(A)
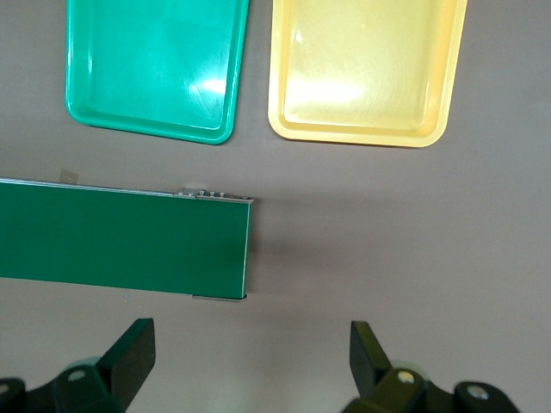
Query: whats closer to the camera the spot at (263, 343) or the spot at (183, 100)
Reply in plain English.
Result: Of the spot at (183, 100) and the spot at (263, 343), the one nearer the lens is the spot at (183, 100).
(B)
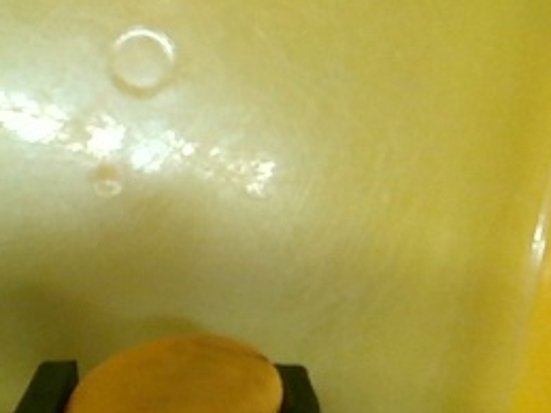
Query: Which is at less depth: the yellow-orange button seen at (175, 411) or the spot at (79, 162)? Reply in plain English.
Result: For the yellow-orange button seen at (175, 411) versus the spot at (79, 162), closer to the camera is the yellow-orange button seen at (175, 411).
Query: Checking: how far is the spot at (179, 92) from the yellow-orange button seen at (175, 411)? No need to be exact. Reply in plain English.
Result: The vector from the spot at (179, 92) to the yellow-orange button seen at (175, 411) has a length of 8 cm.
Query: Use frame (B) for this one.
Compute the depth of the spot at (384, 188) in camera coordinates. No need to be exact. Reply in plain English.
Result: The estimated depth of the spot at (384, 188) from the camera is 20 cm.
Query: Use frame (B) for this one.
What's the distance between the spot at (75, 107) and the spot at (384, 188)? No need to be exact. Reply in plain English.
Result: The distance from the spot at (75, 107) to the spot at (384, 188) is 8 cm.
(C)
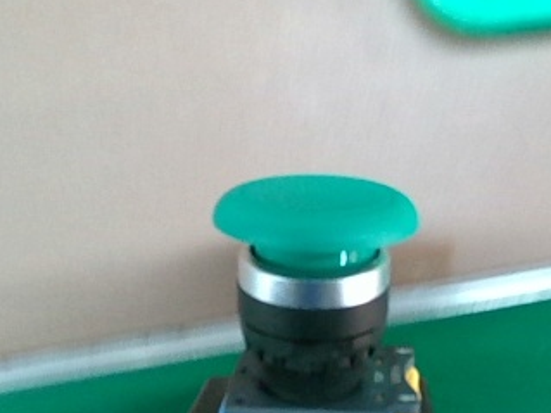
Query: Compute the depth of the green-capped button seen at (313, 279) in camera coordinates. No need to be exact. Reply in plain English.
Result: The green-capped button seen at (313, 279) sits 12 cm from the camera.
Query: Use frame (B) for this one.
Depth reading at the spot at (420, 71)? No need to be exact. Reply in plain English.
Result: From where the picture was taken, the spot at (420, 71) is about 21 cm away.
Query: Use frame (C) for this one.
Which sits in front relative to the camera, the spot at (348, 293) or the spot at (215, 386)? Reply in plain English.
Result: The spot at (348, 293) and the spot at (215, 386) differ in depth, and the closer of them is the spot at (348, 293).
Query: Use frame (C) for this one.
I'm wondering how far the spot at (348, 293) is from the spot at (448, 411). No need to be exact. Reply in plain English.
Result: Going straight from the spot at (448, 411) to the spot at (348, 293) covers 11 cm.
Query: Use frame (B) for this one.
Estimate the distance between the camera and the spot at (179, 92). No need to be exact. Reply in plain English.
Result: The camera is separated from the spot at (179, 92) by 19 cm.
